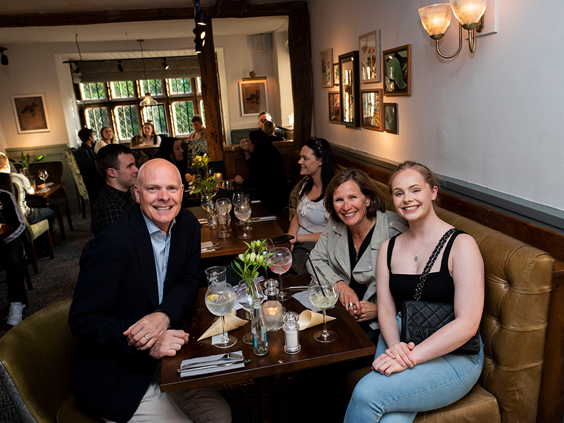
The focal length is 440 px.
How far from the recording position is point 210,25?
6.28 metres

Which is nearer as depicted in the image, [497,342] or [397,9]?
[497,342]

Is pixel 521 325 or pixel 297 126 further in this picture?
pixel 297 126

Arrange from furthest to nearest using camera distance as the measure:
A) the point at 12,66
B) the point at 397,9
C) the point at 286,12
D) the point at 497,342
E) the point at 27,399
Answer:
1. the point at 12,66
2. the point at 286,12
3. the point at 397,9
4. the point at 497,342
5. the point at 27,399

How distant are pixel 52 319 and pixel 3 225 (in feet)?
8.39

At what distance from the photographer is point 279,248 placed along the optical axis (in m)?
2.11

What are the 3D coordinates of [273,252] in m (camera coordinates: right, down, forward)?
(-0.04, 0.19, 2.02)

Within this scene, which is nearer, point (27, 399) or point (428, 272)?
point (27, 399)

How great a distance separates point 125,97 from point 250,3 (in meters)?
6.68

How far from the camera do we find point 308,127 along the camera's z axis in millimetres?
6482

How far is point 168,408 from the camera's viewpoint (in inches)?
71.1

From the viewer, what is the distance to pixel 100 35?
28.5 feet

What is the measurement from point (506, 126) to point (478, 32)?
0.56 meters

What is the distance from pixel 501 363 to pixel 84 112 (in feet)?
37.1

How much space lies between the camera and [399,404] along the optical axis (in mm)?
1675

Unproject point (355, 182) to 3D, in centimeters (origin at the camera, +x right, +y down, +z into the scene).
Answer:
(42, -17, 251)

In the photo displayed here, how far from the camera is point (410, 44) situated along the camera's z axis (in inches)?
128

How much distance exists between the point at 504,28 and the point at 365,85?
2.12m

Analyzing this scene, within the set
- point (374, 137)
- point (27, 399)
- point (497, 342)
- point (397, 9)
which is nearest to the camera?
point (27, 399)

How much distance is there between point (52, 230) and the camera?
6.22m

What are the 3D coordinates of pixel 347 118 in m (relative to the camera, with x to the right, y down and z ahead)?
(0.73, -1.04, 4.87)

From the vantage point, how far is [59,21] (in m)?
5.96

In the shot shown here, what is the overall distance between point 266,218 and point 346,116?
191 centimetres
